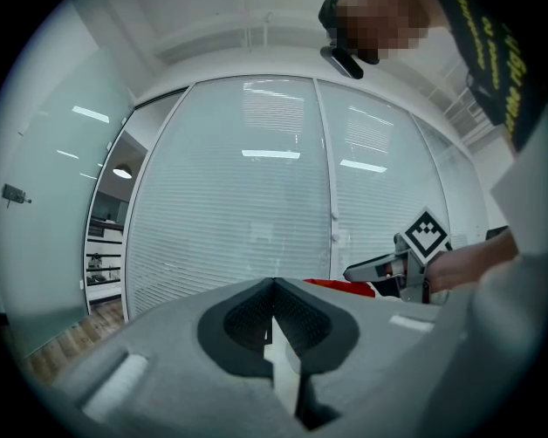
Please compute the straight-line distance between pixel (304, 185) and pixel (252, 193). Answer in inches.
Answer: 9.4 inches
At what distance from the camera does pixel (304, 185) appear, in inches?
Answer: 22.9 inches
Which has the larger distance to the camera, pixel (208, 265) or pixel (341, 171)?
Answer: pixel (341, 171)
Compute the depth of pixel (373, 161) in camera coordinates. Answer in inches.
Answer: 24.0 inches
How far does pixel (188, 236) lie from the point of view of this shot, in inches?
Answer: 20.8 inches
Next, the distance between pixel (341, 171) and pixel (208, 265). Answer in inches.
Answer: 29.9 inches
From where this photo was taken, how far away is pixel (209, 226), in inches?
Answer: 21.2 inches
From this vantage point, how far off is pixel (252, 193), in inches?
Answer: 22.4 inches
